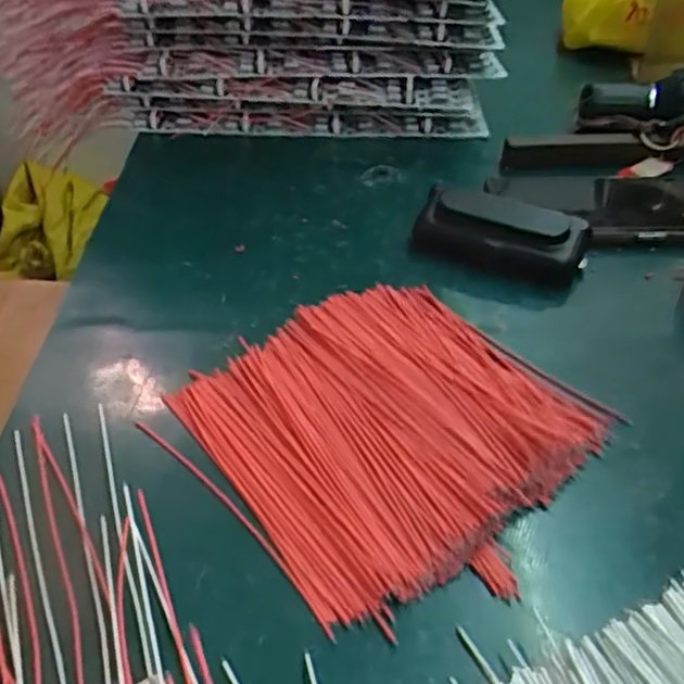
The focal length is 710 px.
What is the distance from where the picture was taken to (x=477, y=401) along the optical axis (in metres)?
0.335

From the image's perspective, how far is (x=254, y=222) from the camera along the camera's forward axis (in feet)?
1.584

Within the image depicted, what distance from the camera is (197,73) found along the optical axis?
1.847 feet

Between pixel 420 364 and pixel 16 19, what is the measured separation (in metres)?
0.511

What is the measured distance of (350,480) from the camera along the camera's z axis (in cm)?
31.0

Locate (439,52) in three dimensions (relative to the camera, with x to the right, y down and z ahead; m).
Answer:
(0.078, -0.231, 0.567)

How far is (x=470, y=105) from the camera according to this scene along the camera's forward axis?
1.898 ft

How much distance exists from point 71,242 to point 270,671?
1.335 m

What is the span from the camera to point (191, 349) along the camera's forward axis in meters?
0.386

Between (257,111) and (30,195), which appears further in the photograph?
(30,195)

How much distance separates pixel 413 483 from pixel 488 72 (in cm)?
40.1

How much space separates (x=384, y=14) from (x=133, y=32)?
0.196 m

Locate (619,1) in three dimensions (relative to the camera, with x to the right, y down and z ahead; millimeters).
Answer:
(255, -313, 654)

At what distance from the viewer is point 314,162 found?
1.852 feet

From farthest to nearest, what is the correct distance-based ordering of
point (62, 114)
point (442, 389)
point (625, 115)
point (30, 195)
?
point (30, 195), point (62, 114), point (625, 115), point (442, 389)

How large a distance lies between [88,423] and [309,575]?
133 mm

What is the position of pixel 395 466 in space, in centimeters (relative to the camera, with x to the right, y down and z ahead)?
(2.4, 5.5, 31.2)

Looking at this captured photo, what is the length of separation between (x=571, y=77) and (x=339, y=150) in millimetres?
287

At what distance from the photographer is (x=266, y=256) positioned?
1.476 feet

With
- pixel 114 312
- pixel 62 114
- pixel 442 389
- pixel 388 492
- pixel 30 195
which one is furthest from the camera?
pixel 30 195

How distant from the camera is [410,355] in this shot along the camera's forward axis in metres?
0.360

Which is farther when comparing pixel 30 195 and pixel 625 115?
pixel 30 195

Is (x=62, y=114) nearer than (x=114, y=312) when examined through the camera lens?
No
